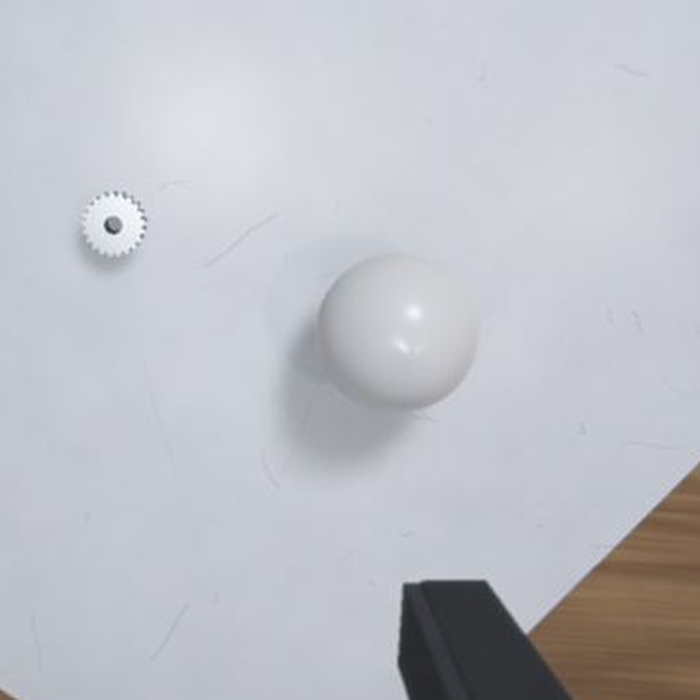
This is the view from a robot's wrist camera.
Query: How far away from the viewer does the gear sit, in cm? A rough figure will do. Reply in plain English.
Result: That's 32 centimetres.
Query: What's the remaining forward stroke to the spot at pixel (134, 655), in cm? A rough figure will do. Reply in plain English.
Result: Around 24 centimetres to go.
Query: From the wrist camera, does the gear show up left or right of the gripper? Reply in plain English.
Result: Left, I think.
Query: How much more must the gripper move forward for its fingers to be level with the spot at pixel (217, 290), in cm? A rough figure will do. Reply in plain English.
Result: Estimated 24 centimetres.
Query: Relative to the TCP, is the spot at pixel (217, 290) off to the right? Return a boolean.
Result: true
